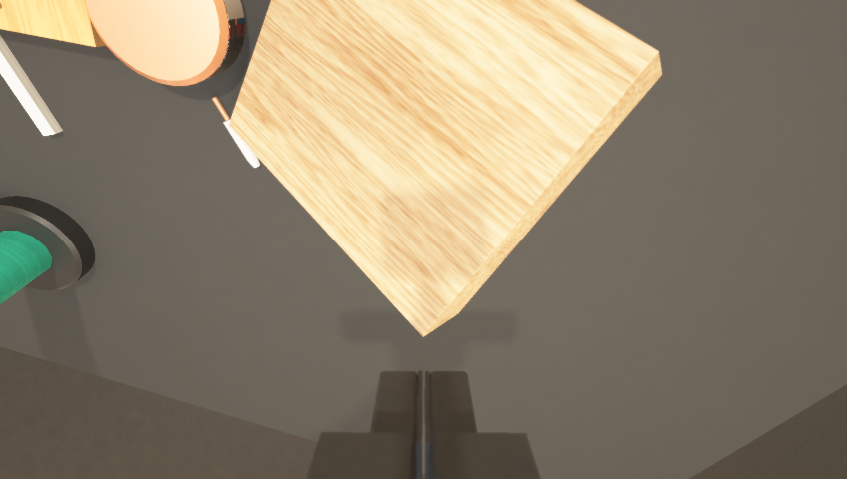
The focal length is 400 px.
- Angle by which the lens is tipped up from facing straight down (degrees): 32
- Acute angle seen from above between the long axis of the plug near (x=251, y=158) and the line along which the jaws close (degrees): 69
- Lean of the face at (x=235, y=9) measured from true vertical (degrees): 0
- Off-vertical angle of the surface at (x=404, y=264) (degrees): 52
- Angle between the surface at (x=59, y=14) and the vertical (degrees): 90
